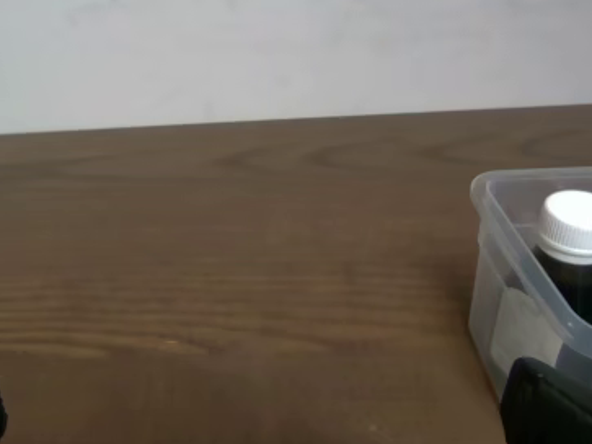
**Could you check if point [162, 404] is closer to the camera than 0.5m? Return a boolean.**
True

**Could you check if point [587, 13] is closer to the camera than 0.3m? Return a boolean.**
False

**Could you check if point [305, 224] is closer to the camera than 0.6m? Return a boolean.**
True

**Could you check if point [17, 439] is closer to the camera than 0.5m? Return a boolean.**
True

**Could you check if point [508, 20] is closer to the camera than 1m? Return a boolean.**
True

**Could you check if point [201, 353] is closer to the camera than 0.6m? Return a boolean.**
True

